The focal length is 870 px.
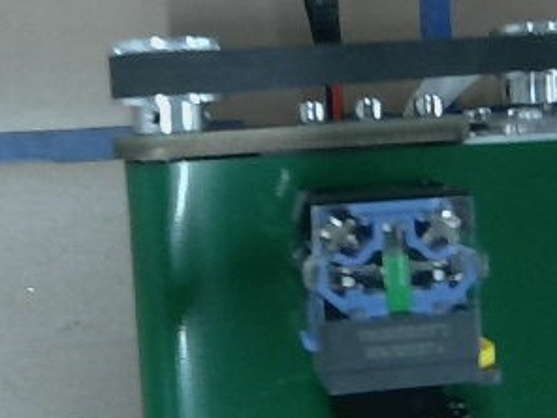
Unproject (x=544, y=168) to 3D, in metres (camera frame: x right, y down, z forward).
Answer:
(0.063, -0.010, 0.206)

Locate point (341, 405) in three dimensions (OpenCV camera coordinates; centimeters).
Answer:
(1.4, 4.4, 20.0)

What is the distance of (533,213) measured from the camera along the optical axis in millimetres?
208

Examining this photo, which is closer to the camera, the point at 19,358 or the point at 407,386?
the point at 407,386

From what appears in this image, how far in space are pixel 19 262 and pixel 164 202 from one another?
89 mm

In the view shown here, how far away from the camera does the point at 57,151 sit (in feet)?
0.863

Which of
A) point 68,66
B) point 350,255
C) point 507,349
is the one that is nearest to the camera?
point 350,255

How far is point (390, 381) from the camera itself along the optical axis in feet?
0.620

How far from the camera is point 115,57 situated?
0.195 meters

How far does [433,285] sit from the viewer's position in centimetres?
18.7

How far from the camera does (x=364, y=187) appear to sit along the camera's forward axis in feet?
0.651

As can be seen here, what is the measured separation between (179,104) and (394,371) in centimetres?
7.4

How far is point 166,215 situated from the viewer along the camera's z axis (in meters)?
0.198

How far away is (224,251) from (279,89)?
40 millimetres

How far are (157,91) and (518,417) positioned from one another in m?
0.116

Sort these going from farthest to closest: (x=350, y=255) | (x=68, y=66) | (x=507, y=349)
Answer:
1. (x=68, y=66)
2. (x=507, y=349)
3. (x=350, y=255)

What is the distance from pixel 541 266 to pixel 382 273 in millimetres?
47

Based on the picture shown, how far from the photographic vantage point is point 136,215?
20.1 centimetres

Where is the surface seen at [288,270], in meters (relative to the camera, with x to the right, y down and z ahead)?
(0.002, 0.014, 0.203)

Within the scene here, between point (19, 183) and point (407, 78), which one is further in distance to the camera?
point (19, 183)

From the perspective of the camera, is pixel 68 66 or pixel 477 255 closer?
pixel 477 255

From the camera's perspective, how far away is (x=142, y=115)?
197mm

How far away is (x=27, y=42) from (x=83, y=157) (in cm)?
3.8
